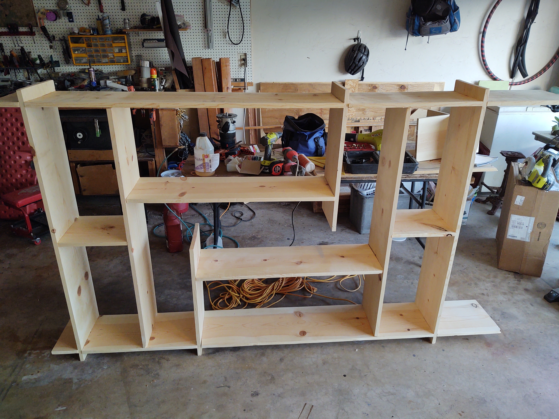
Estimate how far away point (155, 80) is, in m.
4.00
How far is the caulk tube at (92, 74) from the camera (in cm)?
380.0
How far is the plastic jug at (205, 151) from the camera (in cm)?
265.3
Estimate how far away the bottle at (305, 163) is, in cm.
274.8
